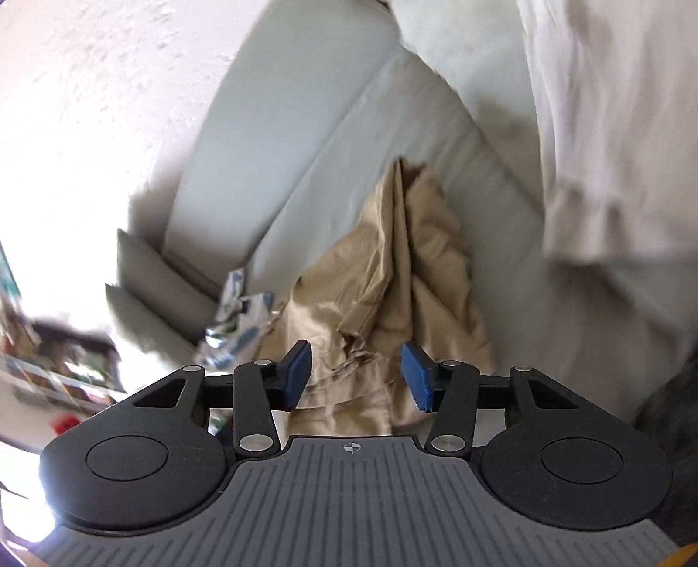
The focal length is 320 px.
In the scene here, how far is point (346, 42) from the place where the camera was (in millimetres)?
423

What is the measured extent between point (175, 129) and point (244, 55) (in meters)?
0.208

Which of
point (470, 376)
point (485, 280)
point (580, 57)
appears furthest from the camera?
point (485, 280)

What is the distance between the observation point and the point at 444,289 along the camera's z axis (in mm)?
161

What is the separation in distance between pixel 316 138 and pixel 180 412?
0.530 metres

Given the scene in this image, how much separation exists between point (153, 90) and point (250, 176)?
0.356m

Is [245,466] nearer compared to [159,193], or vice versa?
[245,466]

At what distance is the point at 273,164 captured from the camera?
0.547m

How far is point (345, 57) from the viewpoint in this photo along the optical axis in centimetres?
43.8

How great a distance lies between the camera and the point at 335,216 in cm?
35.0

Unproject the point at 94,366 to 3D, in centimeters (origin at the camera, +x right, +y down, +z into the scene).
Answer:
(-77.8, 24.8, 70.3)

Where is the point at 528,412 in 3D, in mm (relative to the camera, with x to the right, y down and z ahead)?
(40, 30, 64)

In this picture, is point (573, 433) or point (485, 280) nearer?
point (573, 433)

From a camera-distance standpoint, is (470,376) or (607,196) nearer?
(470,376)

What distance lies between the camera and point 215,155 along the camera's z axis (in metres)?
0.549

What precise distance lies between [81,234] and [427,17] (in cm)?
104.1

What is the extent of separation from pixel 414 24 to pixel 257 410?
0.414 metres

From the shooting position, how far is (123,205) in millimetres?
658

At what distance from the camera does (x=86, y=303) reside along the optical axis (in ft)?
2.339

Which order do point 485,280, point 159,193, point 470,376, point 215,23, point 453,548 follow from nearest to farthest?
1. point 453,548
2. point 470,376
3. point 485,280
4. point 215,23
5. point 159,193

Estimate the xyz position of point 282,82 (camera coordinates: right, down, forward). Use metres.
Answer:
(-0.128, -0.346, 0.471)

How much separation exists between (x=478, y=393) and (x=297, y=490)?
5.6 centimetres

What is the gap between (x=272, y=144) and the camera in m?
0.530
